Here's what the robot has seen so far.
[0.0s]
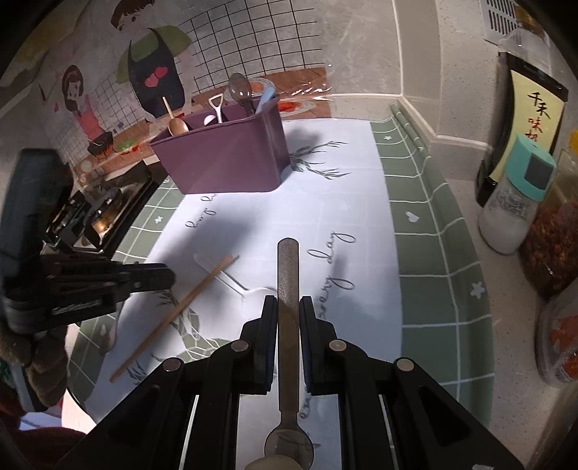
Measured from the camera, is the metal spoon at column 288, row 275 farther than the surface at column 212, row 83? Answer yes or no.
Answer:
No
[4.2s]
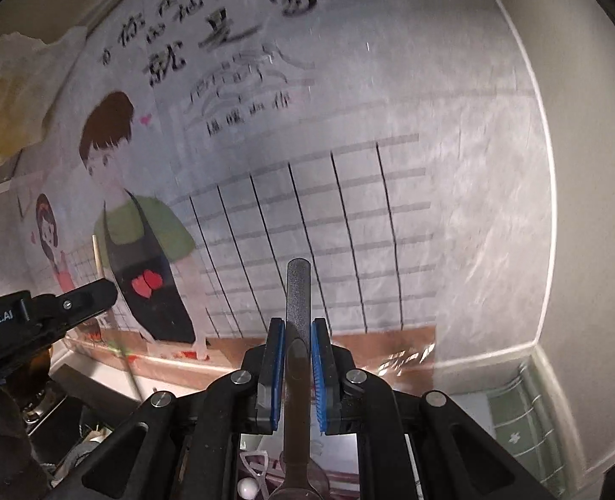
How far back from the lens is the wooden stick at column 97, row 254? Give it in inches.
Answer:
The depth is 14.4 inches.
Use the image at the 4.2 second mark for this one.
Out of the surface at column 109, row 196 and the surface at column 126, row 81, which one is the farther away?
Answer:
The surface at column 109, row 196 is deeper.
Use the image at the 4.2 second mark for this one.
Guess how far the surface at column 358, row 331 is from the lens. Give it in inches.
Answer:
11.1 inches from the camera.
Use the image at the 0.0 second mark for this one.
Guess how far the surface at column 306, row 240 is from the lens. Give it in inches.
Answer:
Its depth is about 8.7 inches.
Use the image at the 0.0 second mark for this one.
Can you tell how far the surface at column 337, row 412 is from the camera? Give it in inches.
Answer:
Approximately 4.8 inches.
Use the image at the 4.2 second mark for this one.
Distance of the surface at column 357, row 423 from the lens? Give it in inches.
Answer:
Roughly 2.5 inches from the viewpoint.
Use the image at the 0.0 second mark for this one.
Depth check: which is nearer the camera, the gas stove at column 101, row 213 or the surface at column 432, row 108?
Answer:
Closer: the surface at column 432, row 108
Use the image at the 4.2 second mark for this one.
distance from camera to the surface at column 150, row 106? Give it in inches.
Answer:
Around 9.6 inches.
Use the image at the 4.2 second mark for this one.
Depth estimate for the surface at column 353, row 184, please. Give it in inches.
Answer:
Estimated at 9.0 inches.
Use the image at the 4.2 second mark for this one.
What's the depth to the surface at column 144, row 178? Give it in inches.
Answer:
11.0 inches from the camera.
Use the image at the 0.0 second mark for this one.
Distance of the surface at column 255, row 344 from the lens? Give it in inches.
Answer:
Roughly 3.2 inches from the viewpoint.
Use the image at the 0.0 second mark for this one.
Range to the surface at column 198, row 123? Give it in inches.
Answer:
11.5 inches or so.
